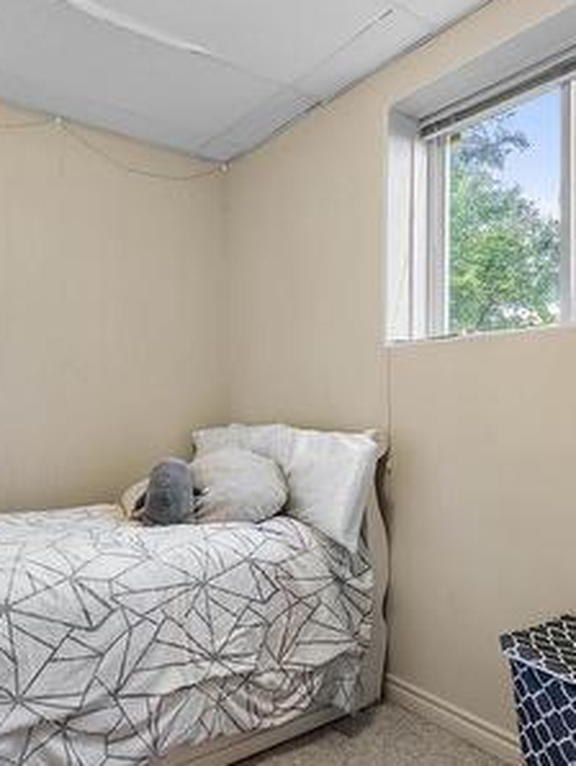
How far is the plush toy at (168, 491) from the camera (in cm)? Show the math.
Edges: (168, 458), (168, 525)
Actual size ≈ 24.1 cm
Apparent size = 525 - 458 = 67 px
Focal length ≈ 580 px
Distance from the camera = focal length × actual size / apparent size = 580 × 24.1 / 67 = 208.6 cm
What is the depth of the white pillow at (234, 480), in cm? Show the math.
Edges: (195, 482), (287, 483)
Actual size ≈ 33.2 cm
Apparent size = √((287 - 195)² + (483 - 482)²) = 92 px
Distance from the camera = focal length × actual size / apparent size = 580 × 33.2 / 92 = 209.3 cm
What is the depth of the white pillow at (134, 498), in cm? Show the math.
Edges: (142, 479), (133, 520)
Actual size ≈ 16.6 cm
Apparent size = √((142 - 133)² + (520 - 479)²) = 42 px
Distance from the camera = focal length × actual size / apparent size = 580 × 16.6 / 42 = 229.2 cm
